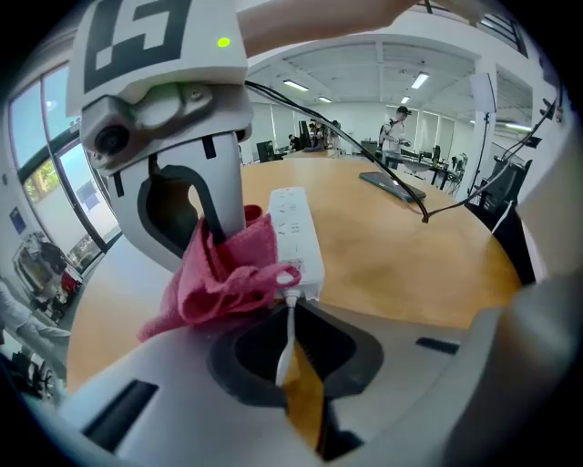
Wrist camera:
estimated depth of the bench near (401,265) (inches): 5.0
the spot at pixel (384,223)/the power strip near (296,229) closer to camera: power strip near (296,229)
the spot at pixel (400,230) depth estimate (inches): 6.8
the spot at pixel (216,171) distance from viewpoint (inches): 3.7
the spot at pixel (319,223) distance to camera (inches): 7.9
depth reading for the spot at pixel (347,286) (inches): 4.8
which nearer the spot at pixel (243,297) vs the spot at pixel (349,175): spot at pixel (243,297)
the spot at pixel (400,230) to the spot at pixel (384,223) straight line (inches): 1.0
